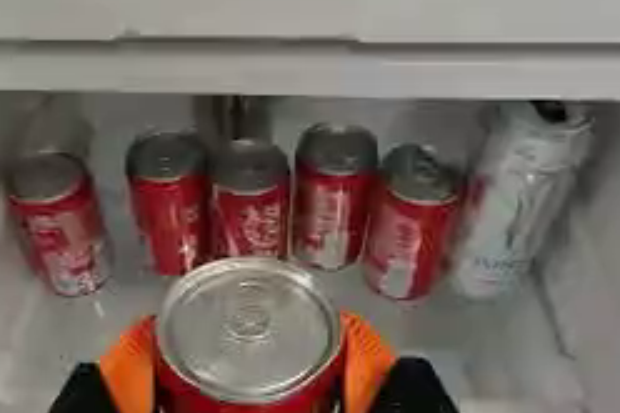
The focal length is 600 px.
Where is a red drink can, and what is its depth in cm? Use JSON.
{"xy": [333, 151], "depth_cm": 39.7}
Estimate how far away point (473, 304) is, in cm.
46.1
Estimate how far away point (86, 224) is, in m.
0.40
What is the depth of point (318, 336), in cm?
17.6
